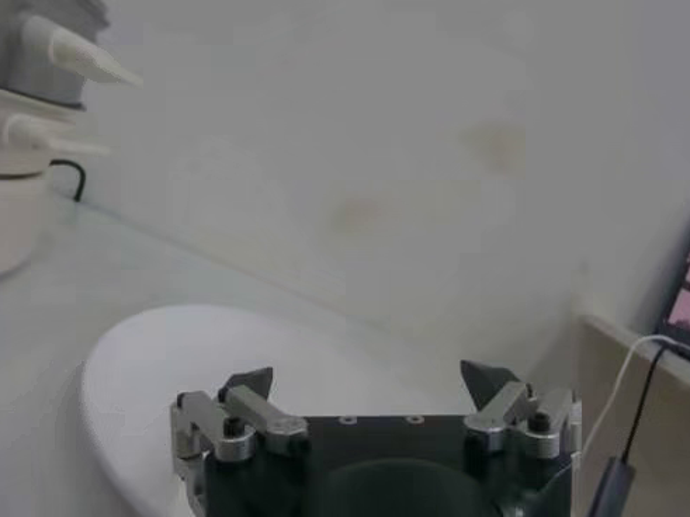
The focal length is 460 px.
(1) does the spot at (589,316) sit further than 37 centimeters away from the lens
(Y/N)
Solution: Y
(2) Tell me the distance between the camera and the spot at (465,329).
Solution: roughly 71.7 centimeters
(3) The spot at (371,240) or the spot at (626,467): which one is farther away from the camera?
Solution: the spot at (371,240)
(4) How much distance separates the camera from the spot at (609,184)?
Solution: roughly 70.6 centimeters
